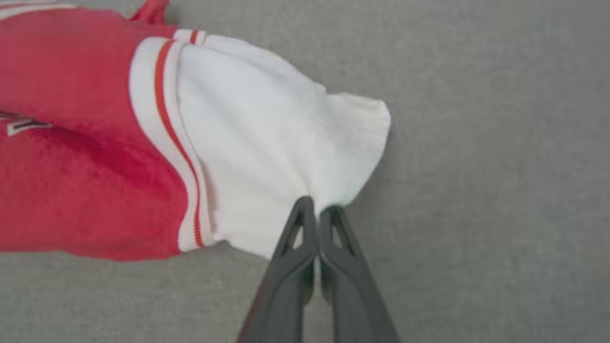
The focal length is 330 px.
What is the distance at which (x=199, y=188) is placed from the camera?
144mm

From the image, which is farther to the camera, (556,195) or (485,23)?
(485,23)

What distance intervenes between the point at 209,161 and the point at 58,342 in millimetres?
140

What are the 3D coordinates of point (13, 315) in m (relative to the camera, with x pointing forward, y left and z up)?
(0.181, 0.167, -0.082)

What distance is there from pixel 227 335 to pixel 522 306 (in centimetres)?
14.5

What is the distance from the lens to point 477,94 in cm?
18.3

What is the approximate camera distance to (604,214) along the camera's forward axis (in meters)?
0.156

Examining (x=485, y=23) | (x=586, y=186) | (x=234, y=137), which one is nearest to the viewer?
(x=234, y=137)

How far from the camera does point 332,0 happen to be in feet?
0.705

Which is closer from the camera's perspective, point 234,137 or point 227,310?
point 234,137

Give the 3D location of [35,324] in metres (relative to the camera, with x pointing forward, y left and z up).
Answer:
(0.178, 0.152, -0.086)

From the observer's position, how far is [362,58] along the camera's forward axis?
0.648 ft

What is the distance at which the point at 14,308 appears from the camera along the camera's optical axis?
18.2cm

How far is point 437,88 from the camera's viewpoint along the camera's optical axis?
0.187 metres

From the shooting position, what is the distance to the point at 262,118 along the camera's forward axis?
0.461 feet

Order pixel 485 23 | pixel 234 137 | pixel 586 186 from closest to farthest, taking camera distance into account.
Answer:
pixel 234 137, pixel 586 186, pixel 485 23

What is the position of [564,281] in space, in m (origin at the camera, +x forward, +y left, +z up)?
(0.150, -0.125, -0.053)

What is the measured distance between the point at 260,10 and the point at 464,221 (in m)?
0.179

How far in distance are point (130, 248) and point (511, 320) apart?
0.598 feet

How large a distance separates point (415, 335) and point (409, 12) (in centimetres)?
18.6

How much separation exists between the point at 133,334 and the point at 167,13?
0.672ft

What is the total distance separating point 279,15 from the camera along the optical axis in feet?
0.707
